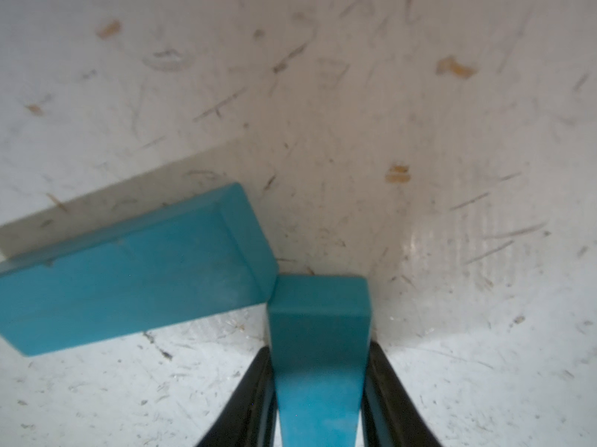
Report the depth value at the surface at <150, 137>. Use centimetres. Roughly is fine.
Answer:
6 cm.
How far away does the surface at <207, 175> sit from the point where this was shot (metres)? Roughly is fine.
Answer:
0.07 m.
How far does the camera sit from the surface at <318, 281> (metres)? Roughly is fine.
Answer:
0.08 m.
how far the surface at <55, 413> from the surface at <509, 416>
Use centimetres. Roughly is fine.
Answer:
20 cm.
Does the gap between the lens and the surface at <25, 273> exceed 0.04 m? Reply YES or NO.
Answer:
YES.
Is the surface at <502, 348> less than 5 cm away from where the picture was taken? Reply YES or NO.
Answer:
NO.
